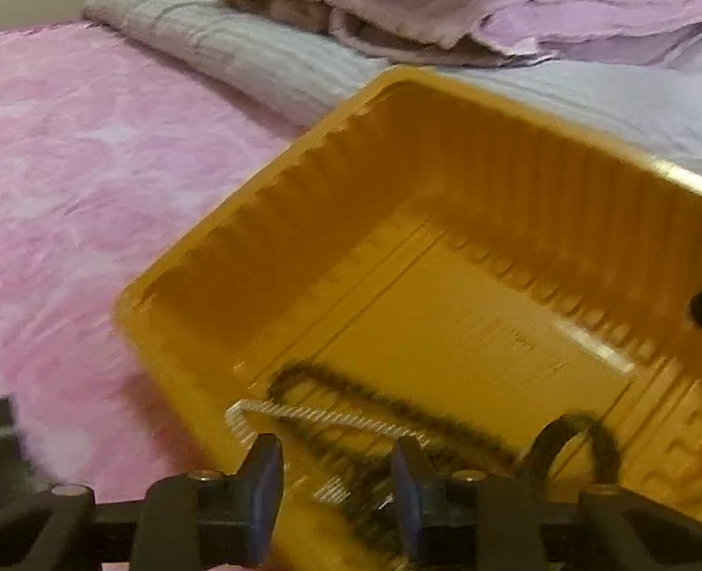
Has the point at [488, 71] got more than 10 inches of space between it and the camera? Yes or no? -> Yes.
Depth reading at the point at [595, 322]? [inches] A rough figure will do. -> About 11 inches.
Which of the point at [573, 284] and the point at [407, 263] is the camera farther from? -> The point at [407, 263].
So how far away from us is the point at [573, 223] in this picture? [inches] A rough figure will do. -> About 11 inches.
How far does the camera sit from the point at [524, 351]? [inches] A rough figure will do. -> About 11 inches.
